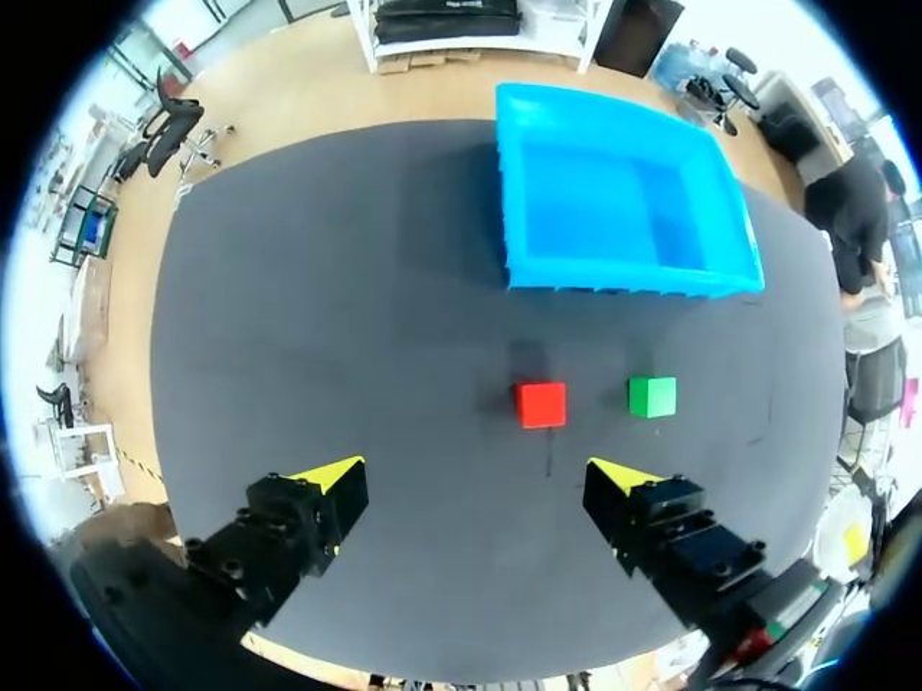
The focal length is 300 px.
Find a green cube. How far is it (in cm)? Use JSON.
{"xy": [651, 396], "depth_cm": 19.9}
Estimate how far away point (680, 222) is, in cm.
23.3
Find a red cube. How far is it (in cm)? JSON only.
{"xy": [540, 405], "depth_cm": 19.8}
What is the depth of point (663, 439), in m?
0.226
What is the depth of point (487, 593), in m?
0.217
